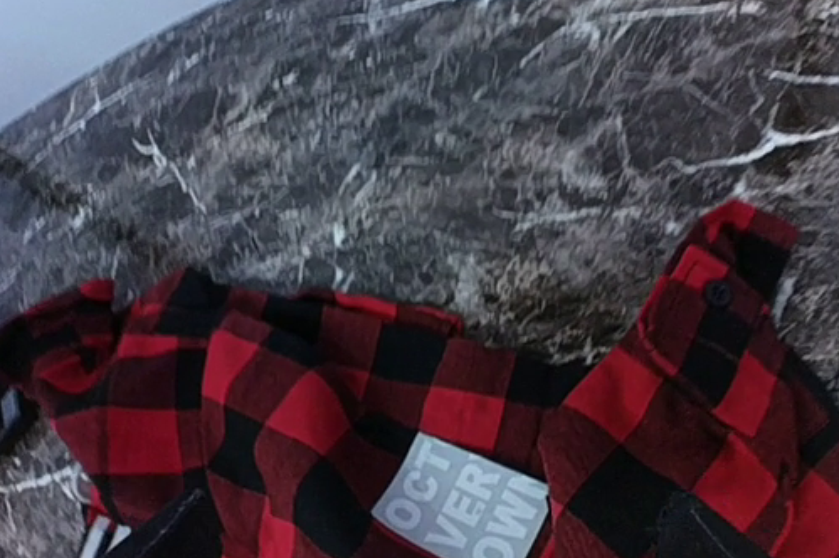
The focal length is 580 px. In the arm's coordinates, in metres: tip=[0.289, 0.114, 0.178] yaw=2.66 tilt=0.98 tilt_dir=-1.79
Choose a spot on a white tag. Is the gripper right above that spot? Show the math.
White tag: pixel (463, 506)
Going straight down, the gripper lands at: (561, 520)
Offset right in the image: about -0.048 m
Offset up in the image: about 0.008 m
Image right, in the arm's axes = (cos(yaw), sin(yaw)) = (cos(2.66), sin(2.66)) = (-0.886, 0.463)
Image up, in the arm's axes = (-sin(yaw), cos(yaw)) = (-0.463, -0.886)
Move = offset right * image right + offset up * image up = -0.048 * (-0.886, 0.463) + 0.008 * (-0.463, -0.886) = (0.039, -0.029) m
Goal = tip + move = (0.289, 0.114) + (0.039, -0.029) = (0.328, 0.085) m
Distance to move = sqrt(0.039^2 + (-0.029)^2) = 0.049 m
Lined up (within 0.02 m)? 0.049 >= 0.02, so no
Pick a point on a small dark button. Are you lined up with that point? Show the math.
Small dark button: pixel (717, 294)
Going straight down, the gripper lands at: (561, 520)
Offset right in the image: about 0.069 m
Offset up in the image: about 0.077 m
Image right, in the arm's axes = (cos(yaw), sin(yaw)) = (cos(2.66), sin(2.66)) = (-0.886, 0.463)
Image up, in the arm's axes = (-sin(yaw), cos(yaw)) = (-0.463, -0.886)
Move = offset right * image right + offset up * image up = 0.069 * (-0.886, 0.463) + 0.077 * (-0.463, -0.886) = (-0.097, -0.036) m
Goal = tip + move = (0.289, 0.114) + (-0.097, -0.036) = (0.192, 0.078) m
Distance to move = sqrt((-0.097)^2 + (-0.036)^2) = 0.103 m
Lined up (within 0.02 m)? 0.103 >= 0.02, so no
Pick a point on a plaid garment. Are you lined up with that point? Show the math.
Plaid garment: pixel (288, 405)
Going straight down, the gripper lands at: (561, 520)
Offset right in the image: about -0.119 m
Offset up in the image: about 0.052 m
Image right, in the arm's axes = (cos(yaw), sin(yaw)) = (cos(2.66), sin(2.66)) = (-0.886, 0.463)
Image up, in the arm's axes = (-sin(yaw), cos(yaw)) = (-0.463, -0.886)
Move = offset right * image right + offset up * image up = -0.119 * (-0.886, 0.463) + 0.052 * (-0.463, -0.886) = (0.081, -0.101) m
Goal = tip + move = (0.289, 0.114) + (0.081, -0.101) = (0.370, 0.013) m
Distance to move = sqrt(0.081^2 + (-0.101)^2) = 0.129 m
Lined up (within 0.02 m)? 0.129 >= 0.02, so no
